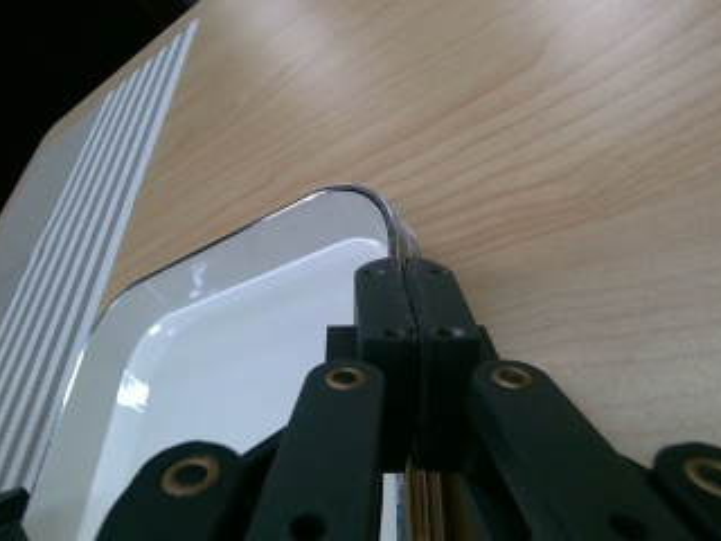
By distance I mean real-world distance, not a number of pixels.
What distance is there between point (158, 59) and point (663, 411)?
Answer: 0.519 m
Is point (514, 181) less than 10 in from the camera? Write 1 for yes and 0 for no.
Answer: 1
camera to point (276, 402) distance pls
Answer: 0.159 m
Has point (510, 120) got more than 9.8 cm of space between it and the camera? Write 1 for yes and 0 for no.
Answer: 1
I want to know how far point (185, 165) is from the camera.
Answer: 0.311 m
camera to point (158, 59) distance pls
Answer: 0.481 m
